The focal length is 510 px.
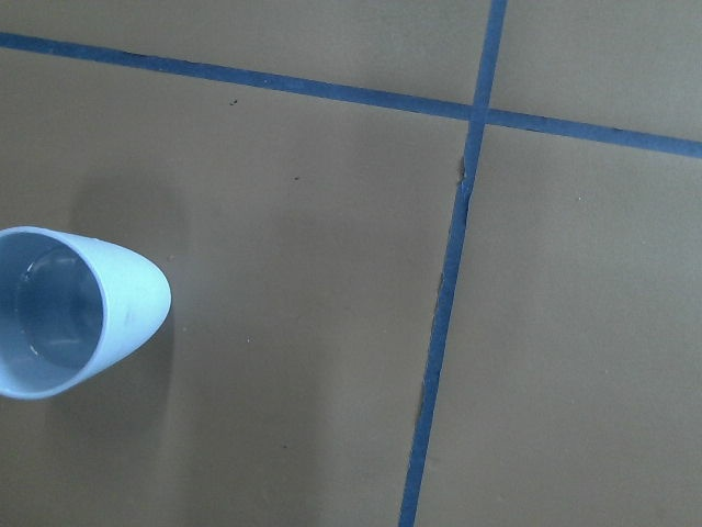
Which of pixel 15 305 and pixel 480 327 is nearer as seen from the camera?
pixel 15 305

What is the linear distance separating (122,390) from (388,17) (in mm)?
302

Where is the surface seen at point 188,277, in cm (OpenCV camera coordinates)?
(-10.9, 1.0, 33.6)

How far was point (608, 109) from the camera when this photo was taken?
12.78 inches

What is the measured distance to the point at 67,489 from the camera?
0.340 metres

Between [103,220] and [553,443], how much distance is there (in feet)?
1.080

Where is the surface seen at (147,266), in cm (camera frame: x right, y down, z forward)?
(-12.5, 0.3, 31.1)

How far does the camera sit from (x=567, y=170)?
326 mm

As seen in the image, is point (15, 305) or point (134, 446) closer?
point (15, 305)

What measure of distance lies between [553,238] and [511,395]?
105 millimetres

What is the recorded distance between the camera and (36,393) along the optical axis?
235 mm

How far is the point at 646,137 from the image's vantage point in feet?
1.062

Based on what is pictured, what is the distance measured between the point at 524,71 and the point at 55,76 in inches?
12.20

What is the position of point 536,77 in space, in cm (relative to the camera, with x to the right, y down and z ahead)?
(11.9, -11.9, 32.6)

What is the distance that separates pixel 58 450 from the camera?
13.37 inches

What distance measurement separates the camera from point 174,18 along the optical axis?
335 mm

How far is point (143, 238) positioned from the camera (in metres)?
0.337

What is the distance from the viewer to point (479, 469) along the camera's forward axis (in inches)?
12.98

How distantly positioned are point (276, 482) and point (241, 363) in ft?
0.267

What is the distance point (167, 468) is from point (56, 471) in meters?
0.076

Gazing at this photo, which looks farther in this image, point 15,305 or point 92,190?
point 92,190
